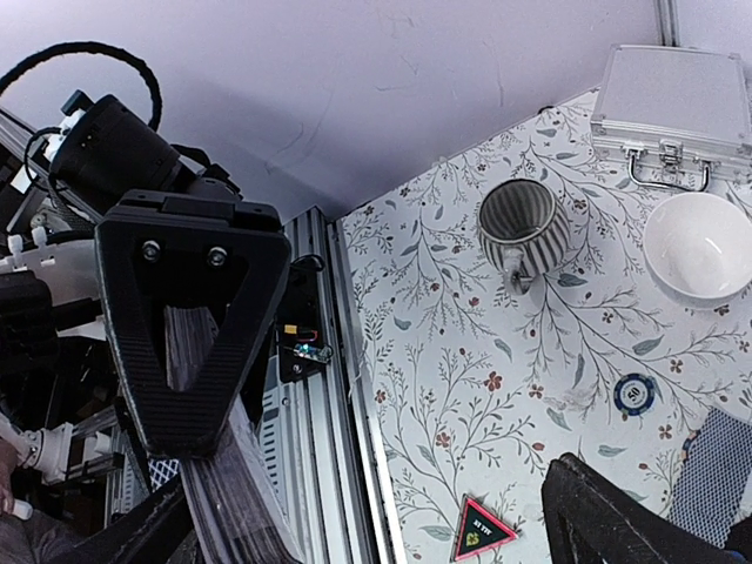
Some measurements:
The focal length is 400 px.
**Question:** Pushing the white bowl seen at <698, 234> leftward: does that bring it nearer the image centre?
**Answer:** yes

**Question:** If a plan requires the striped mug to be right of the gripper in the camera view, is that requirement met?
**Answer:** yes

**Question:** If this photo were cut into a left photo and a right photo, which one, left or right, would the striped mug mostly fit into?
**Answer:** right

